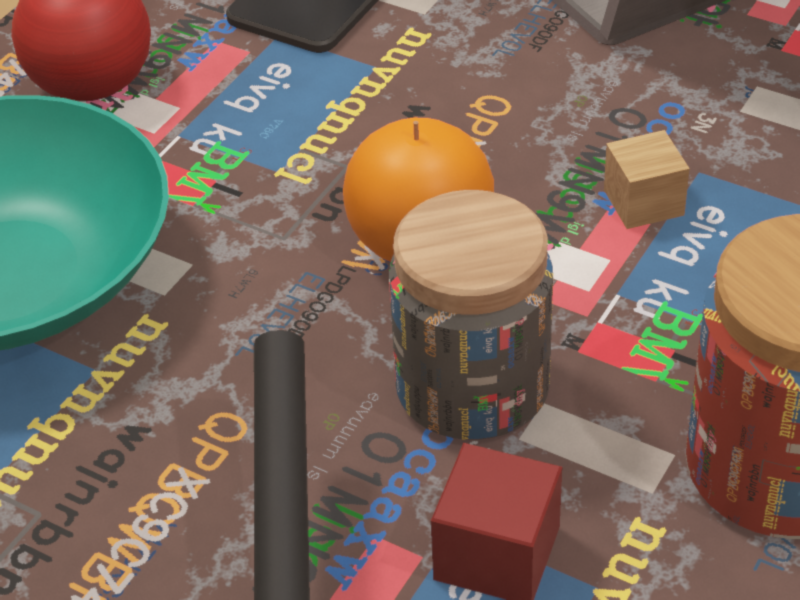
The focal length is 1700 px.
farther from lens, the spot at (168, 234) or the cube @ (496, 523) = the spot at (168, 234)
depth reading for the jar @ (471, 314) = 0.72 metres
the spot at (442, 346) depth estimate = 0.73 metres
